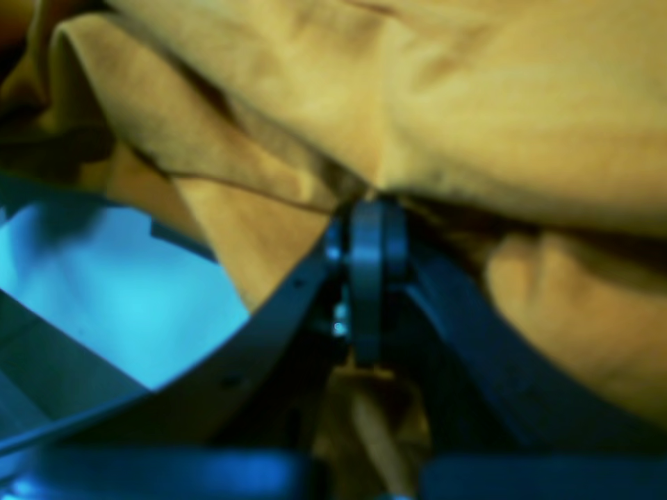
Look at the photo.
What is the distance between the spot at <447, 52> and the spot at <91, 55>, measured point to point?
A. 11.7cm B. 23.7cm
A
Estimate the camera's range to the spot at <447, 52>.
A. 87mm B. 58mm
A
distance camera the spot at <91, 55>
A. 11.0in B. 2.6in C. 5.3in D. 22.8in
C
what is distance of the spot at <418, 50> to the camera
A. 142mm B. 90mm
B
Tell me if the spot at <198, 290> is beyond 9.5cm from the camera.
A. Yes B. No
A
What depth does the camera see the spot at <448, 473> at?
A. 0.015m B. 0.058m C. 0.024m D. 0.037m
D
